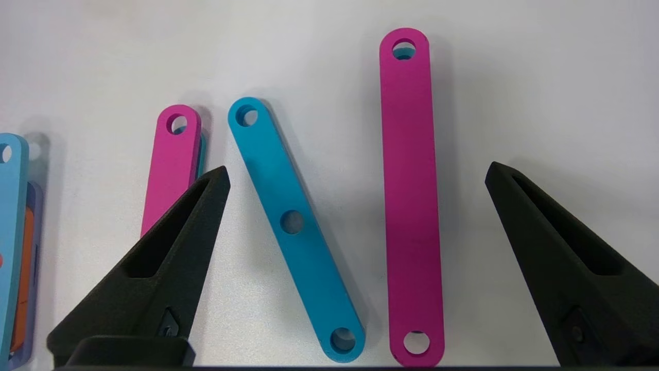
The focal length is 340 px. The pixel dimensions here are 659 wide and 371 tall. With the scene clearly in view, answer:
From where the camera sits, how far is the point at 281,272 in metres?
0.142

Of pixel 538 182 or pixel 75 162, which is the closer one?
pixel 538 182

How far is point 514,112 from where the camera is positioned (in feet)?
0.449

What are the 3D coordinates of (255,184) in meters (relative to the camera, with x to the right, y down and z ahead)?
(-0.032, -0.002, 0.141)

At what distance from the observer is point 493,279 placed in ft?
0.426

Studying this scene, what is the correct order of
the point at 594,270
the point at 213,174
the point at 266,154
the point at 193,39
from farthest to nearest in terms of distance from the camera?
the point at 193,39
the point at 266,154
the point at 213,174
the point at 594,270

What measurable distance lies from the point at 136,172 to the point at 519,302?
175 mm

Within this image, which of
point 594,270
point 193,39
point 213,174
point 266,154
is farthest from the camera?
point 193,39

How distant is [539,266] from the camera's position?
9.2 centimetres

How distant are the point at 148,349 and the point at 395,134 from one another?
105mm

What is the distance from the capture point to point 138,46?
0.166 meters

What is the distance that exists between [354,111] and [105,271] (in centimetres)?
13.6

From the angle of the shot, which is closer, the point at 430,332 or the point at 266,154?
the point at 430,332

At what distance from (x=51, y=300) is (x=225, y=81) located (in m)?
0.132

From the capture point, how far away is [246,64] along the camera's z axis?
157 millimetres

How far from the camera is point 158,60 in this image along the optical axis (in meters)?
0.164

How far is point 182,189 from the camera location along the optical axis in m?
0.141

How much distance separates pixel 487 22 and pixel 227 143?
0.412 ft

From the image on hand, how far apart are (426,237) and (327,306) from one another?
0.047m

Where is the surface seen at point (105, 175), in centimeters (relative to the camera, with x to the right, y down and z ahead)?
(-10.9, -0.7, 16.0)

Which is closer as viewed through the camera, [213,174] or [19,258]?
[213,174]

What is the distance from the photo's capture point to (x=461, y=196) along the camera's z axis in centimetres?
13.6

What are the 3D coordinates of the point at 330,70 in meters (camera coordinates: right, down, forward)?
(-0.001, -0.054, 0.150)
